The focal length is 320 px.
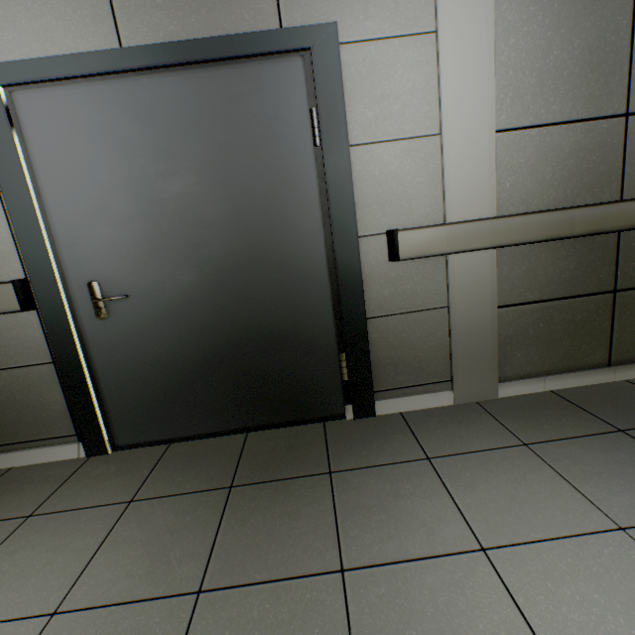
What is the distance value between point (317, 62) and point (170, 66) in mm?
755

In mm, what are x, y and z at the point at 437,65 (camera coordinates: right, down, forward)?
(634, -1334, 1685)

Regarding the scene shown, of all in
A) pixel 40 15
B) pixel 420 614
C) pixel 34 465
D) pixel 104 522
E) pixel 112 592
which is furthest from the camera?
pixel 34 465

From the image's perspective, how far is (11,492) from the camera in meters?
1.77

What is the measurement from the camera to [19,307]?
180 cm

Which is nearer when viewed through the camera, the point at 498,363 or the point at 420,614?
the point at 420,614

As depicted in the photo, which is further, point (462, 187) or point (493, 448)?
point (462, 187)

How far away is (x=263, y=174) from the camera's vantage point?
1737mm

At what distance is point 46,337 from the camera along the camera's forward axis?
6.19 feet

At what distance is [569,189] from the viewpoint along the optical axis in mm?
1852

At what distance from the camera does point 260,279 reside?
73.0 inches

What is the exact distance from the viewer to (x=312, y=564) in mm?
1146

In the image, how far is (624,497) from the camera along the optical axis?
4.08 feet

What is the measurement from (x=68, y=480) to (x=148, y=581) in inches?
40.6

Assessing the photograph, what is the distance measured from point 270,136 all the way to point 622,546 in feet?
7.37

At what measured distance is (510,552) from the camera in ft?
3.59

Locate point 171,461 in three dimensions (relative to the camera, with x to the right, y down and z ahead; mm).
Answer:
(-858, 846, 1860)

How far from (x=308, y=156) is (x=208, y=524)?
1.86 m

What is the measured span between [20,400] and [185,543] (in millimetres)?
1508

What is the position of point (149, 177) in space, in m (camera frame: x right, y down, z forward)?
(-0.91, -0.76, 1.71)

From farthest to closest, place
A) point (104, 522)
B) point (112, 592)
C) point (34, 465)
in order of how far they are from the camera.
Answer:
point (34, 465), point (104, 522), point (112, 592)

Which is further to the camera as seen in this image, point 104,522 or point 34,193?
point 34,193

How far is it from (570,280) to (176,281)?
238 cm
